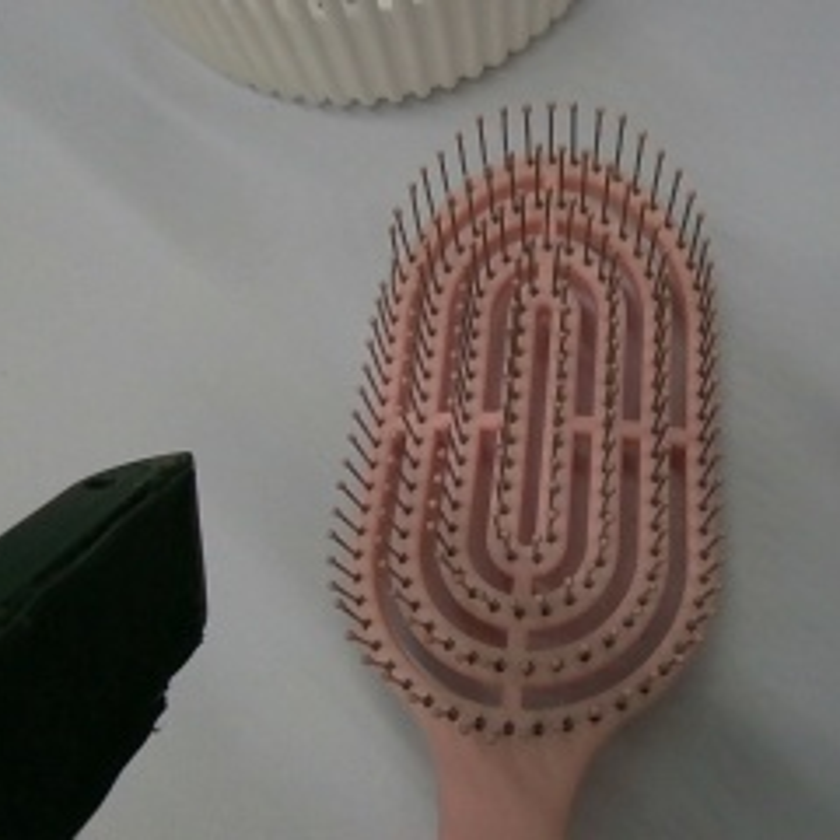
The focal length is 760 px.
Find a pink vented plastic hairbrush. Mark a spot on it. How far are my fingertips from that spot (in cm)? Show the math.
Where the fingertips would meet: pixel (556, 464), depth ≈ 11.2 cm
Pink vented plastic hairbrush: pixel (530, 575), depth ≈ 13.6 cm
Ahead = object depth - fingertip depth = 13.6 - 11.2 = 2.4 cm
Right of the fingertips ≈ -0.3 cm
Down from the fingertips ≈ 2.1 cm
Total distance = √(ahead² + right² + down²) = √(2.4² + (-0.3)² + 2.1²) = 3.2 cm
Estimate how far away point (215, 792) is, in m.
0.14
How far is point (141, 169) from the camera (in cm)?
20.2
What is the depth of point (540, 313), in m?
0.16
